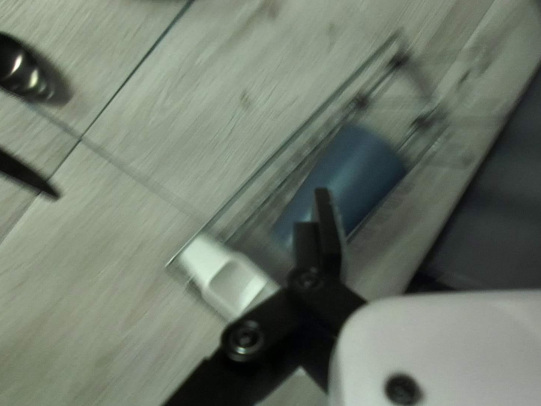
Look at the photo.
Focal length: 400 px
The Euclidean distance from the point at x=98, y=73 to the white holder near x=231, y=282 measures 21.7 cm.
From where the picture was taken, the white holder near x=231, y=282 is about 35.1 cm away.
Relative to the camera, the point at x=98, y=73 sits at a depth of 35.9 cm.
In the real scene, the point at x=513, y=78 and the point at x=302, y=288 are separated by 70.2 cm, point to point.
